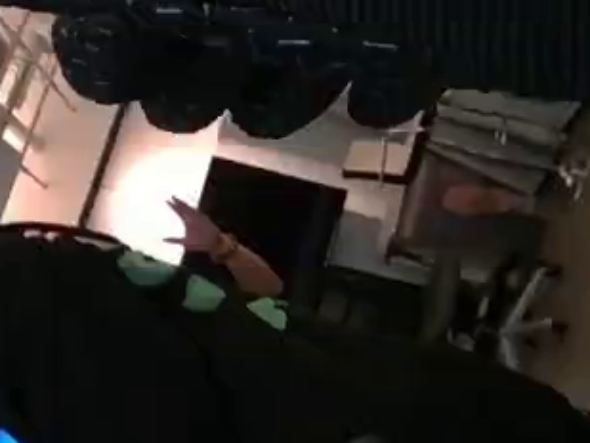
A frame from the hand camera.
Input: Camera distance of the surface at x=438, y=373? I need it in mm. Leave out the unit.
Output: 638
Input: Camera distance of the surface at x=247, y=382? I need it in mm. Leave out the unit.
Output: 560
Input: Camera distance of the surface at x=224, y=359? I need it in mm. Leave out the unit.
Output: 571
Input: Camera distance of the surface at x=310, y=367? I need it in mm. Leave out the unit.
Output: 591
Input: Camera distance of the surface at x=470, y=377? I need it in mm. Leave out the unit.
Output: 647
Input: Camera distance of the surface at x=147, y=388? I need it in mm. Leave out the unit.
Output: 534
